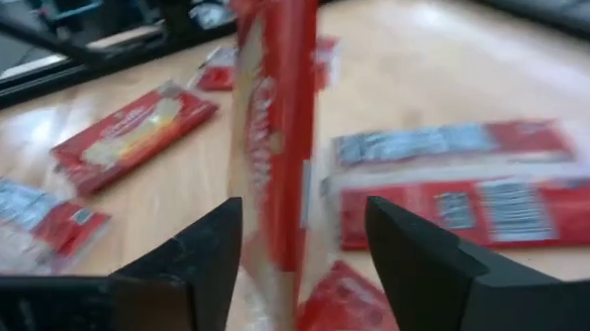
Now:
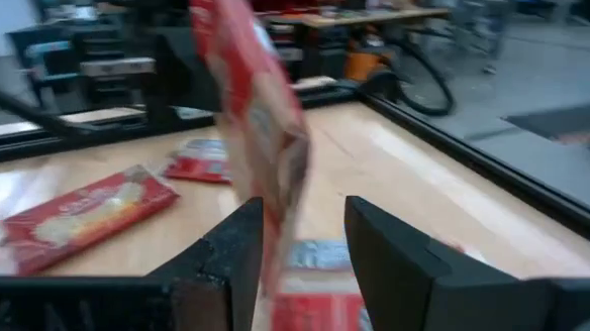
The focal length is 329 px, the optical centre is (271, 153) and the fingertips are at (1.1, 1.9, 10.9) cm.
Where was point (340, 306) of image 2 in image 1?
[419, 195]
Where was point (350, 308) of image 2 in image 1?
[431, 196]
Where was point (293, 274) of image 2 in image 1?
[355, 169]
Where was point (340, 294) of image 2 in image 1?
[418, 183]
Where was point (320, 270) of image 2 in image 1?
[388, 162]
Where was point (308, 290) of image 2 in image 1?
[375, 182]
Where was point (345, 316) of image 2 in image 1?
[425, 203]
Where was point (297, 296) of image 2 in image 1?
[361, 190]
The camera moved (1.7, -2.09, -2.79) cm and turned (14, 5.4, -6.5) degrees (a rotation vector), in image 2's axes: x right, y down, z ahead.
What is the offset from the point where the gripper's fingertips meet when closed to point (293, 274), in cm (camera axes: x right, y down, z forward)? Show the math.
In image 1: (355, 169)
Lens distortion: small
Corrected for the turn = (355, 169) rotated by (-14, -5.4, 6.5) degrees = (319, 259)
Parallax in x = 319 - 293 = 26 px
Pixels from centre = 319 - 271 = 48 px
Depth = (focal length * move right - pixels from centre * move ahead) / parallax = (329 * 1.7 - 48 * (-2.79)) / 26 = (559.3 - (-133.92)) / 26 = 693.22 / 26 = 26.7 cm
Right of the camera = (x - centre x) * depth / focal length = (293 - 271) * 26.7 / 329 = 1.8 cm
Down from the camera = (y - centre y) * depth / focal length = (274 - 153) * 26.7 / 329 = 9.8 cm
From the fingertips = (right, down, depth) - fingertips = (1.8, 9.8, 26.7) - (1.1, 1.9, 10.9) = (0.7, 7.9, 15.8) cm
Would the fingertips close on that exact spot? no
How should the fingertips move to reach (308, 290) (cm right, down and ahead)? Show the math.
In image 1: (375, 182)
Lens distortion: small
Corrected for the turn = (375, 182) rotated by (-14, -5.4, 6.5) degrees = (338, 275)
Parallax in x = 338 - 308 = 30 px
Pixels from centre = 338 - 271 = 67 px
Depth = (focal length * move right - pixels from centre * move ahead) / parallax = (329 * 1.7 - 67 * (-2.79)) / 30 = (559.3 - (-186.93)) / 30 = 746.23 / 30 = 24.9 cm
Right of the camera = (x - centre x) * depth / focal length = (308 - 271) * 24.9 / 329 = 2.8 cm
Down from the camera = (y - centre y) * depth / focal length = (290 - 153) * 24.9 / 329 = 10.4 cm
From the fingertips = (right, down, depth) - fingertips = (2.8, 10.4, 24.9) - (1.1, 1.9, 10.9) = (1.7, 8.5, 14.0) cm
Would the fingertips close on that exact spot? no
